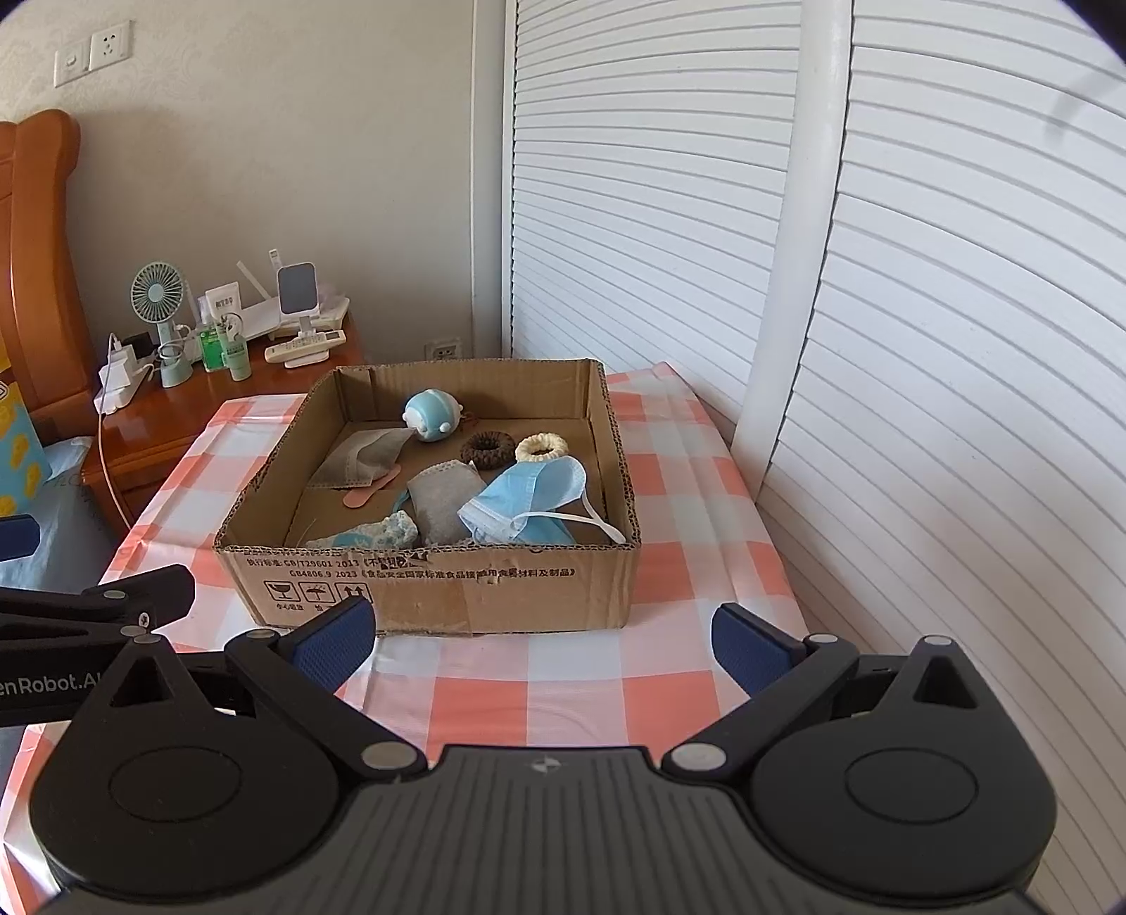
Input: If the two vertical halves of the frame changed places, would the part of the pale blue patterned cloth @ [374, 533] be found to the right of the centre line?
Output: Yes
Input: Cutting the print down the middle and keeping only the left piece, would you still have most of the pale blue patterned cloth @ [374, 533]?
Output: Yes
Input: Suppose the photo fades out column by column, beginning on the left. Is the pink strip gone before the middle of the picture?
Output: Yes
